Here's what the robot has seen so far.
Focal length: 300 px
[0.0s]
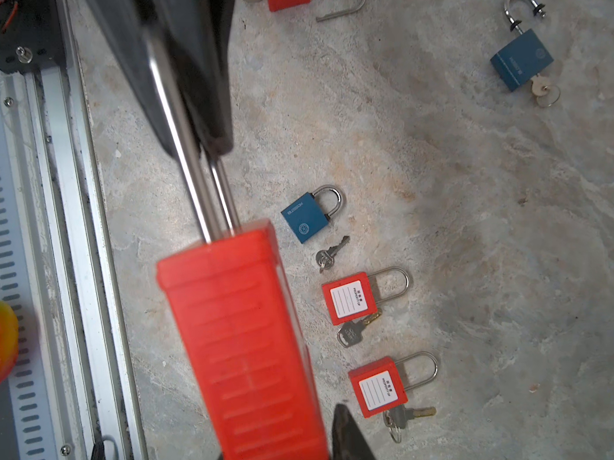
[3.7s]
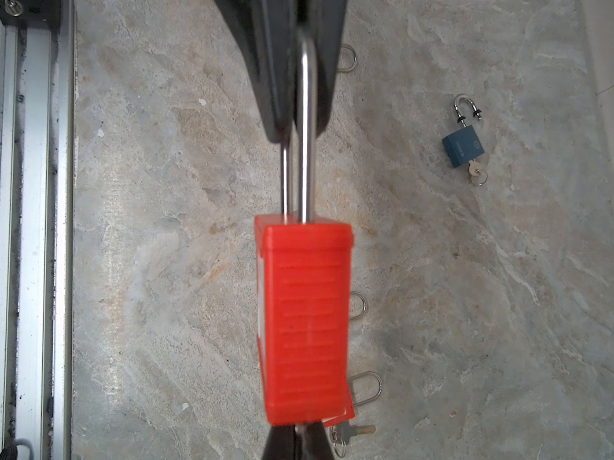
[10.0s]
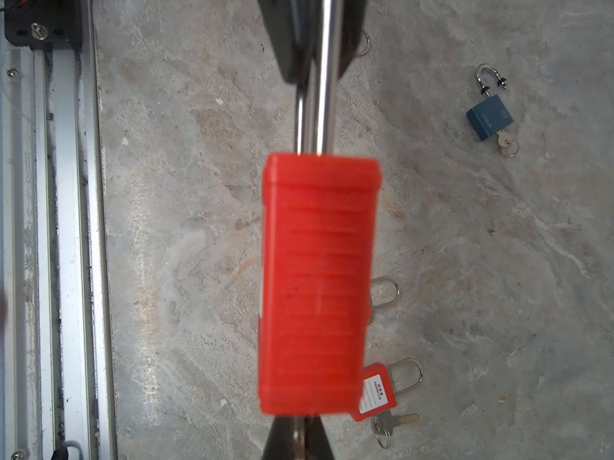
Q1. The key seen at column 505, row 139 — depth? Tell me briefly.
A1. Approximately 401 millimeters.

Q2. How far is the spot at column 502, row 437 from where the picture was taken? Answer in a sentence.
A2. I'd estimate 323 millimeters.

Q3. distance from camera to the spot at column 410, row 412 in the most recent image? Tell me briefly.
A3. Close to 311 millimeters.

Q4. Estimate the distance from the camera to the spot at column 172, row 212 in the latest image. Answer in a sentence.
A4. I'd estimate 312 millimeters.

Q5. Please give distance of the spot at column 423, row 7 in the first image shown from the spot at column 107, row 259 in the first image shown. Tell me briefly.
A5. About 421 millimeters apart.

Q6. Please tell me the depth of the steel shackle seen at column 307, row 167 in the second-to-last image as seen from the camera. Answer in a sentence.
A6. I'd estimate 71 millimeters.

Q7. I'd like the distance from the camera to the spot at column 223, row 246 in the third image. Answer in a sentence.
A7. That's 314 millimeters.

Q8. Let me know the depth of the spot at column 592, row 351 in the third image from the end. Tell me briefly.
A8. 310 millimeters or so.

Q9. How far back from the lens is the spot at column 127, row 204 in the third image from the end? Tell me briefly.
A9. About 315 millimeters.

